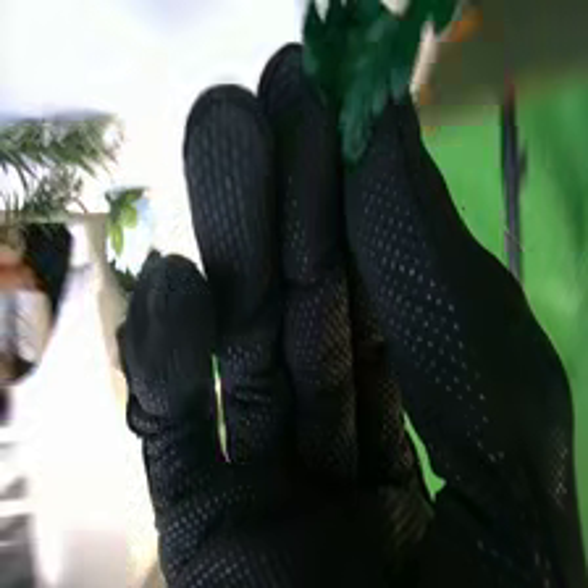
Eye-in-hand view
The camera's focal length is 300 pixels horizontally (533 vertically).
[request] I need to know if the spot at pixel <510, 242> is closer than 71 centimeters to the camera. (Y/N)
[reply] Y
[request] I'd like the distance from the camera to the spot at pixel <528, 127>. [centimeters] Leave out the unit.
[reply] 109.9
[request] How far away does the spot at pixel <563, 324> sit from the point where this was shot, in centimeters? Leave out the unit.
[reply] 116.6
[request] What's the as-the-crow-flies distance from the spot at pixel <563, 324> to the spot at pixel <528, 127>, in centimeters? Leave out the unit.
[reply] 46.4
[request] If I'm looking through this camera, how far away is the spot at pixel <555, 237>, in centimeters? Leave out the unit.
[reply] 114.0
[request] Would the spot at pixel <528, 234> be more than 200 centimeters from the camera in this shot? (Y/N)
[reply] N
